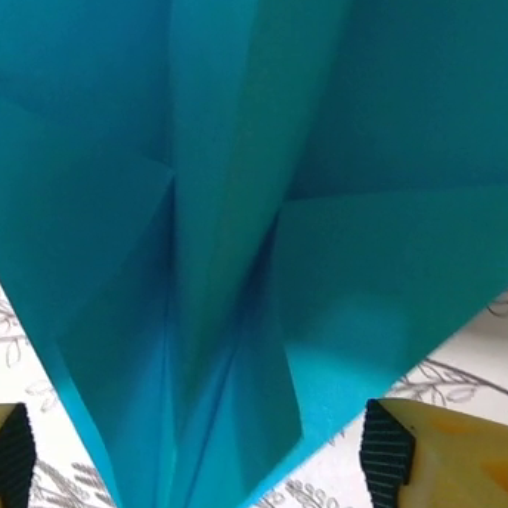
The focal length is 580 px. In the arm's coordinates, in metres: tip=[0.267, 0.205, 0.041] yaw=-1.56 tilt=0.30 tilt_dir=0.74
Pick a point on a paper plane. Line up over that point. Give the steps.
Paper plane: at (275, 92)
Going straight down, the gripper lands at: (206, 404)
Error right in the image ≈ 0.012 m
Error up in the image ≈ 0.053 m
Image right, in the arm's axes = (cos(yaw), sin(yaw)) = (cos(-1.56), sin(-1.56)) = (0.011, -1.000)
Image up, in the arm's axes = (-sin(yaw), cos(yaw)) = (1.000, 0.011)
Move = error right * image right + error up * image up = 0.012 * (0.011, -1.000) + 0.053 * (1.000, 0.011) = (0.053, -0.011) m
Goal = tip + move = (0.267, 0.205) + (0.053, -0.011) = (0.320, 0.194) m
Length of the move = sqrt(0.053^2 + (-0.011)^2) = 0.054 m
Lined up to begin with (within 0.02 m)? 0.054 >= 0.02, so no
